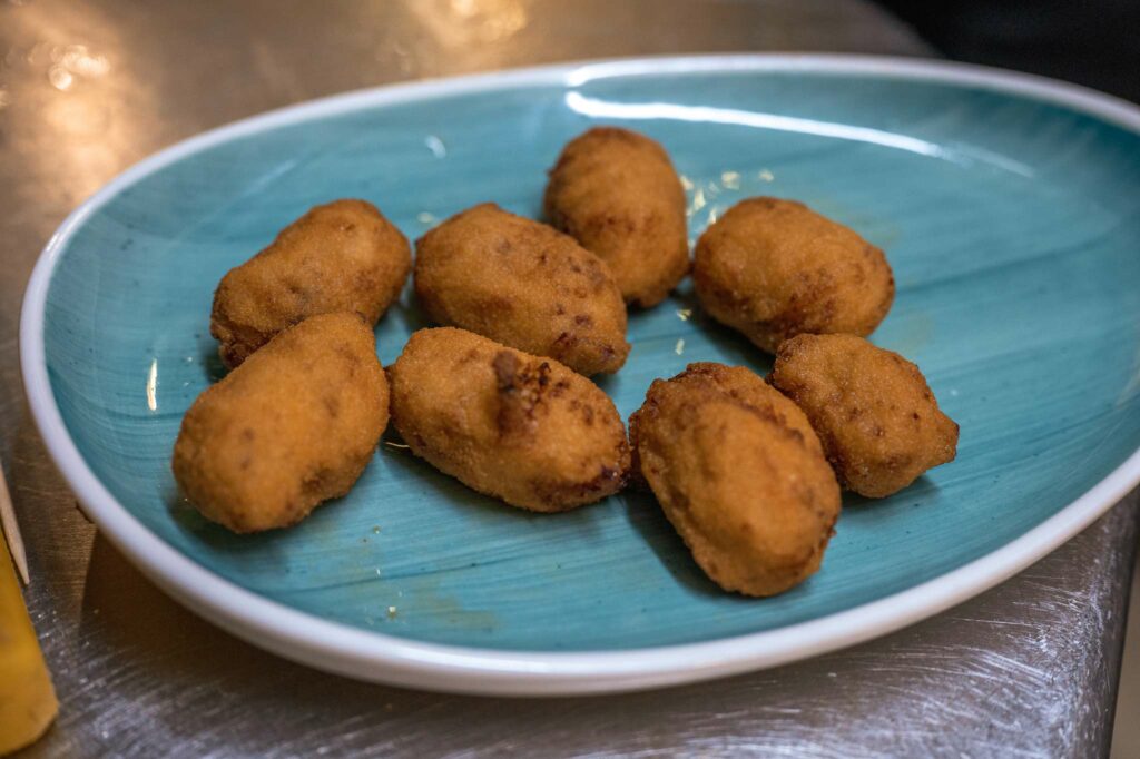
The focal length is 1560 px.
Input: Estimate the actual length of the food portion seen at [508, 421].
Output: About 2 inches
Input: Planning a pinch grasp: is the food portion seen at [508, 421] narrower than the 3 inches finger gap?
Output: Yes
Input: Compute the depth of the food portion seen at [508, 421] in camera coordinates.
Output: About 14 inches
